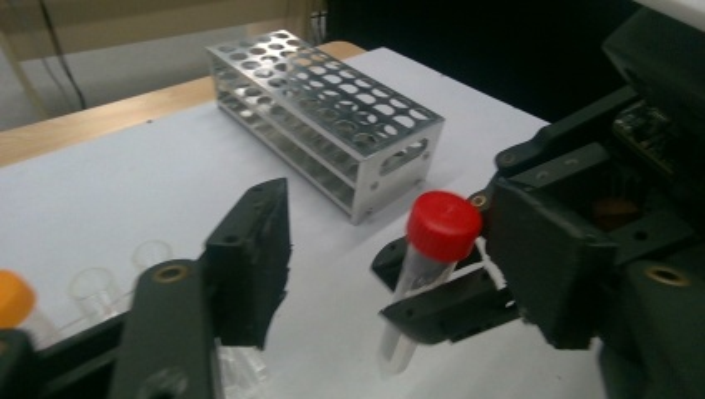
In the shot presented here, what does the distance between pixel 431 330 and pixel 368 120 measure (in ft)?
0.710

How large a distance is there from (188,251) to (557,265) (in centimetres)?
26.6

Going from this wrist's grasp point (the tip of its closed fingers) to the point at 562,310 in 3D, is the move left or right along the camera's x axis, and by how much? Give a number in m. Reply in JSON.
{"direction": "right", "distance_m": 0.031}

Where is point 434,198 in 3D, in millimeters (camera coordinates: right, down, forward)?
(26, 0, 109)

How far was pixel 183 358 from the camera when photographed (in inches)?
1.99

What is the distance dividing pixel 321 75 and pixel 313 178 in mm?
105

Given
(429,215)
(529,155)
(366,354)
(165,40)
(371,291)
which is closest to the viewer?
(429,215)

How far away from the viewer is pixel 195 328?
56mm

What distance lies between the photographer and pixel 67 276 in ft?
0.827

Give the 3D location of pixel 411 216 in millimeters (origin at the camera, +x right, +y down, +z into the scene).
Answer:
(18, 6, 108)

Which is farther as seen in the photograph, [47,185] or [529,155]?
[47,185]

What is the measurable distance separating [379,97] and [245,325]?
28.9 cm

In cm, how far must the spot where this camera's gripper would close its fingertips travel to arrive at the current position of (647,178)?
8.6

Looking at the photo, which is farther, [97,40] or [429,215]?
[97,40]

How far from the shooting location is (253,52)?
381 millimetres

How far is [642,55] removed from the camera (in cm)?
9.3

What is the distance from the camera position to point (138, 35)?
131.6 cm

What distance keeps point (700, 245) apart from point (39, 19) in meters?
1.563

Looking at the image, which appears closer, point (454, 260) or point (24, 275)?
point (454, 260)

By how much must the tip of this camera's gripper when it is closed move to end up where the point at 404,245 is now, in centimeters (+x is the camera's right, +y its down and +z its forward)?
(1.1, 1.2, 3.0)

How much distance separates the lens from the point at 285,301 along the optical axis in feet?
0.838

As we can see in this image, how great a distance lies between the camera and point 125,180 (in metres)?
0.327

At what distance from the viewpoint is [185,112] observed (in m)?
0.417

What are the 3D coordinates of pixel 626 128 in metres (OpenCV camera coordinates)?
(0.092, -0.023, 0.120)

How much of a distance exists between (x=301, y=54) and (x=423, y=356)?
0.319 m

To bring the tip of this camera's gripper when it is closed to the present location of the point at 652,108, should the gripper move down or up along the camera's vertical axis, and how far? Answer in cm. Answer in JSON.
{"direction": "up", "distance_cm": 3.6}

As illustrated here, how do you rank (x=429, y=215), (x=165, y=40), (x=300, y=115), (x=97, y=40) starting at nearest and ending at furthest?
(x=429, y=215) < (x=300, y=115) < (x=97, y=40) < (x=165, y=40)
